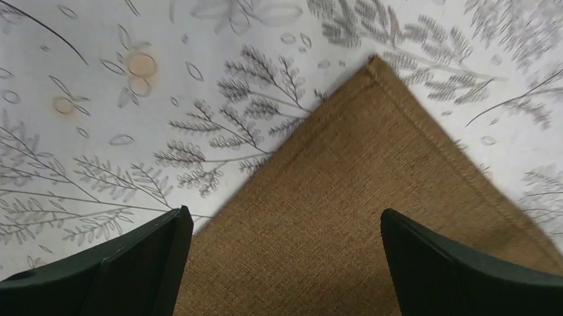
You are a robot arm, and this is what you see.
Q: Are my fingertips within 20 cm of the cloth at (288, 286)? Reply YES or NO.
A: YES
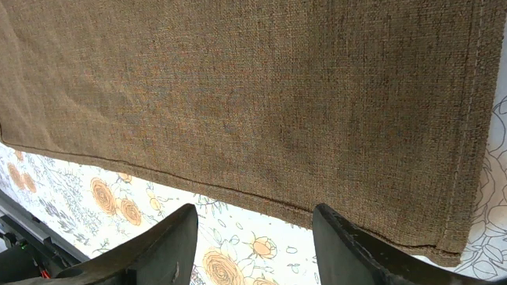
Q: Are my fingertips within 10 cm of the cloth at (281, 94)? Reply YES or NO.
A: YES
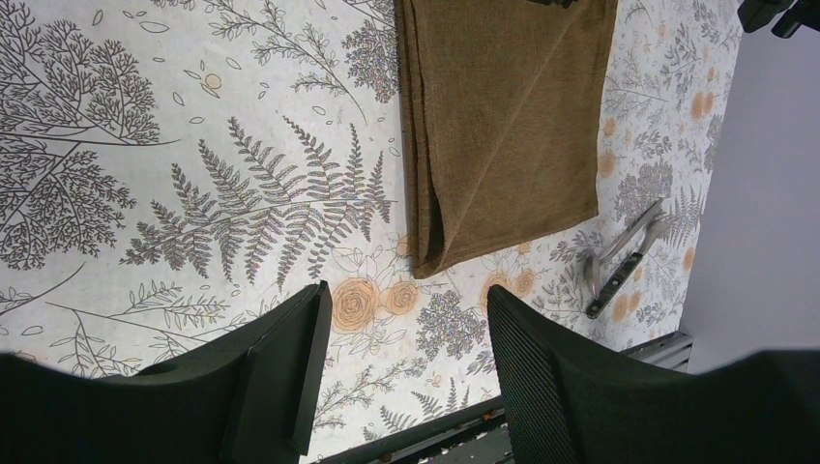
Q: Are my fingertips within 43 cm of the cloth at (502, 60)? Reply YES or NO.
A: YES
